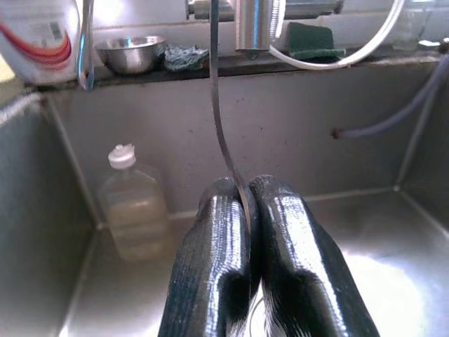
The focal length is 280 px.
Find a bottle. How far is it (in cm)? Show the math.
Position in the image: (130, 194)
Opposite edges: (103, 210), (162, 195)
Size in pixels = √((162 − 103)² + (210 − 195)²) = 61 px
True size ≈ 7.8 cm
Depth = focal length × true size ÷ size in pixels = 280 × 7.8 ÷ 61 = 35.8 cm
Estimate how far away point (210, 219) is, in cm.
6.8
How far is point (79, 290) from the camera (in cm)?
35.2
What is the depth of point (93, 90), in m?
0.339
